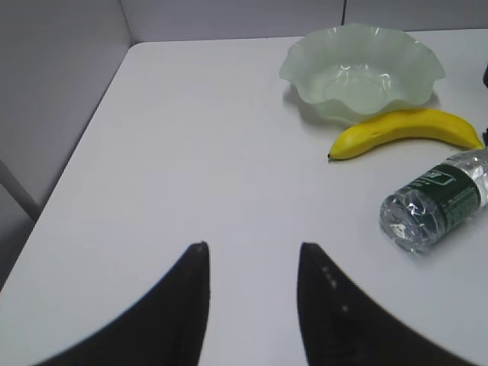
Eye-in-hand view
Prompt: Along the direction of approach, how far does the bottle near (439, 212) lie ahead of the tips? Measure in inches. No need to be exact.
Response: 8 inches.

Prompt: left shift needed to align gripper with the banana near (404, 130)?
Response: No.

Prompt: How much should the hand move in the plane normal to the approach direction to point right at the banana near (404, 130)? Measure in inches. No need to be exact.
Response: Right: 8 inches, down: 2 inches.

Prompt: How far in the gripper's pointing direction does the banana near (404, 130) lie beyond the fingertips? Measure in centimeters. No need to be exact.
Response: 36 centimeters.

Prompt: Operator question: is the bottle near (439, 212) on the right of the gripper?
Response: Yes.

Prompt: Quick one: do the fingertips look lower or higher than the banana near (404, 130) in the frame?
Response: Lower.

